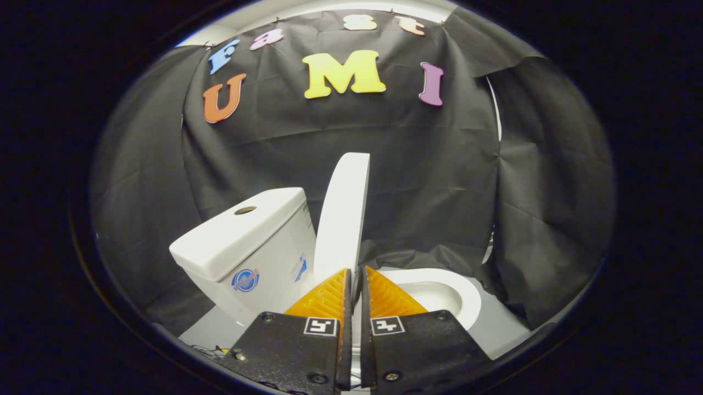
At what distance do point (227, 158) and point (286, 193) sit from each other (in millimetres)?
707

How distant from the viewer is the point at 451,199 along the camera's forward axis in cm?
88.5

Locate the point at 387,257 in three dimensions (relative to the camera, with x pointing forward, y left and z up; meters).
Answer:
(1.074, -0.199, -0.425)

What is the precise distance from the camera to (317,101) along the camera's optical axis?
0.70 m

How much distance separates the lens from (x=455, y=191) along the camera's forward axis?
0.87 m

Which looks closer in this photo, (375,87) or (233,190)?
(375,87)

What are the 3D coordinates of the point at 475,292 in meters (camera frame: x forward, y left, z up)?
(0.340, -0.337, -0.303)

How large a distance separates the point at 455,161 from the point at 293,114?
33.77 inches

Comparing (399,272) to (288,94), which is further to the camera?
(288,94)

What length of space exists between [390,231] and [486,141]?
0.81 metres

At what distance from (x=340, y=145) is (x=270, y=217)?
24.65 inches

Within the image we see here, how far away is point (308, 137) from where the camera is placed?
78.3cm

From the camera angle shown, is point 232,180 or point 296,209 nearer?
point 296,209

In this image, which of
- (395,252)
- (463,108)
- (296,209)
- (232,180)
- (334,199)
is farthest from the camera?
(395,252)

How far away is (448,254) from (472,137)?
0.81m

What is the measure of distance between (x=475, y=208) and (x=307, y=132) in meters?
1.00

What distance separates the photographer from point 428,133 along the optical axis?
0.78m

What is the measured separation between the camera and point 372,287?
10.7 centimetres

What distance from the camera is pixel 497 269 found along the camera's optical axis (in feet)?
2.36

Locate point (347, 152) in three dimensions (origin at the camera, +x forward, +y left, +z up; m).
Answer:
(0.824, 0.044, 0.261)

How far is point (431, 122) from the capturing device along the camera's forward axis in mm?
755

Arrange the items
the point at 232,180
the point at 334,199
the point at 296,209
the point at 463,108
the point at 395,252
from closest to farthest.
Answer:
the point at 334,199, the point at 296,209, the point at 463,108, the point at 232,180, the point at 395,252

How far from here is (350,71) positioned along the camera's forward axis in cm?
61.7
